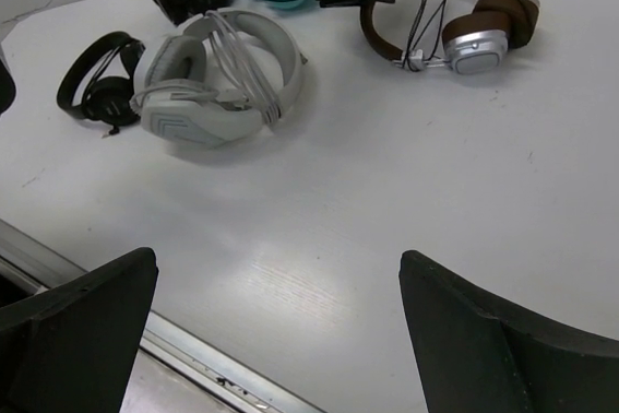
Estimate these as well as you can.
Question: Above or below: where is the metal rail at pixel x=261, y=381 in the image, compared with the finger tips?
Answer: Below

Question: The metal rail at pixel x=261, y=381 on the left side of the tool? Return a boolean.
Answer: True

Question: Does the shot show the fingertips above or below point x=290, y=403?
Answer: Above

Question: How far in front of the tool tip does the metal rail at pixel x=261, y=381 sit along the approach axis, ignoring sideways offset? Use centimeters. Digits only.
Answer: 6.2

